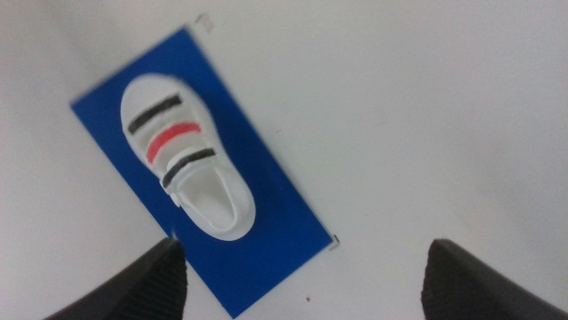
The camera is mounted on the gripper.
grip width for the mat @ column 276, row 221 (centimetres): 9.8
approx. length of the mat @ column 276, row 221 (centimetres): 19.5
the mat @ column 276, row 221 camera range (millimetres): 307
